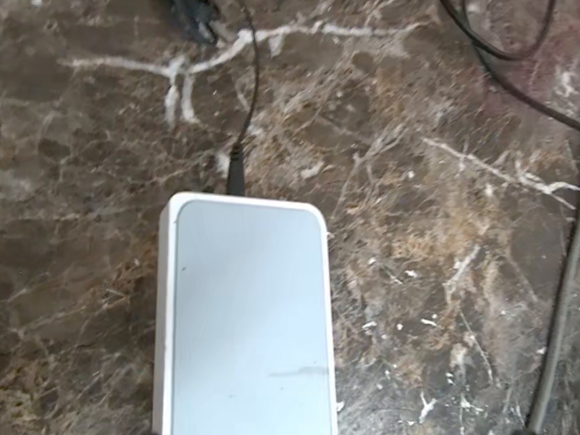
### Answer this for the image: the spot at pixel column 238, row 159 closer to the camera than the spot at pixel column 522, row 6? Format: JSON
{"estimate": true}

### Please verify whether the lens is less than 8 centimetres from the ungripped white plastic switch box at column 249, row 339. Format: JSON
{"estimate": false}

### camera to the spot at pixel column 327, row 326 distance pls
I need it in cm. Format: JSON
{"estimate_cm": 20}

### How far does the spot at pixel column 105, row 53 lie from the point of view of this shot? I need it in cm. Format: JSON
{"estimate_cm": 21}

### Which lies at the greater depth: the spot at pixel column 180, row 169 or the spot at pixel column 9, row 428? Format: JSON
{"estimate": "spot at pixel column 180, row 169"}

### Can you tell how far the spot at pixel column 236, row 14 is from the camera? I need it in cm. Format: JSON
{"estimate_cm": 24}

